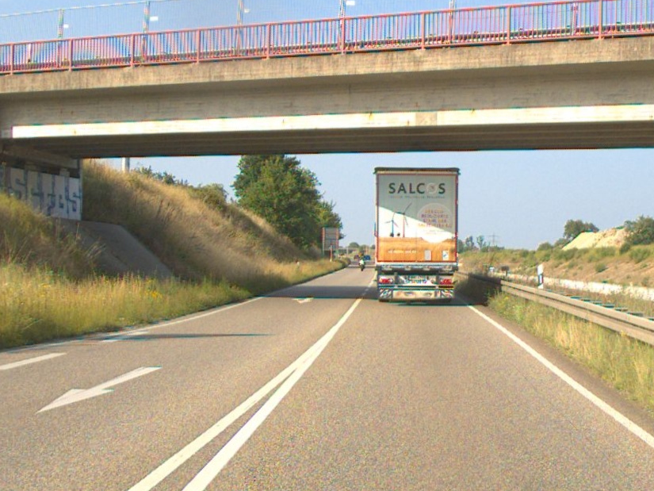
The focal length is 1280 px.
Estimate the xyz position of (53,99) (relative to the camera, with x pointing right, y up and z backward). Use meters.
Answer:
(-8.83, 4.50, -42.50)

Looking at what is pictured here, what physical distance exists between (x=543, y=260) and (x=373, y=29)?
8587mm

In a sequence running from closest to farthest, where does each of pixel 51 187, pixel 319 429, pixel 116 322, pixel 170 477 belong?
pixel 170 477 < pixel 319 429 < pixel 116 322 < pixel 51 187

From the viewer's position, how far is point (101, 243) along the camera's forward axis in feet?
157

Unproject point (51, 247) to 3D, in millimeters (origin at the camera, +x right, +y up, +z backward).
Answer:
(-8007, -60, -38323)

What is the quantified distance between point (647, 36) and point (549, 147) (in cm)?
1280

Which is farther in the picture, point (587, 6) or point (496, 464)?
point (587, 6)

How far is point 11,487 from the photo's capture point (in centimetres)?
852

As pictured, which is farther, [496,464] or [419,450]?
[419,450]

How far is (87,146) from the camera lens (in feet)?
149

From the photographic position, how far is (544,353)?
2035cm

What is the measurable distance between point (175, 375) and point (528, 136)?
23.9 metres

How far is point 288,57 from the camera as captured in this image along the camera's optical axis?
36274 mm

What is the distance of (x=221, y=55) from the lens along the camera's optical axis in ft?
123

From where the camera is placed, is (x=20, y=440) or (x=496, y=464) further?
(x=20, y=440)

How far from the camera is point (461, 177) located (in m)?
38.4

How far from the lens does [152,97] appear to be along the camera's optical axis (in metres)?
40.5

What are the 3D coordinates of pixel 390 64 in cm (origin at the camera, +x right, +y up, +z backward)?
(170, 461, -3427)

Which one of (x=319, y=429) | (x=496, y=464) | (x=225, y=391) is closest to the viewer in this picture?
(x=496, y=464)

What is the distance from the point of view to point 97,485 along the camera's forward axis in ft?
28.4

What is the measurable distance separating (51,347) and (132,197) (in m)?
39.8

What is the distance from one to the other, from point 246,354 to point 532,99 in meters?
15.9

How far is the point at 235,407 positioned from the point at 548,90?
21809 mm
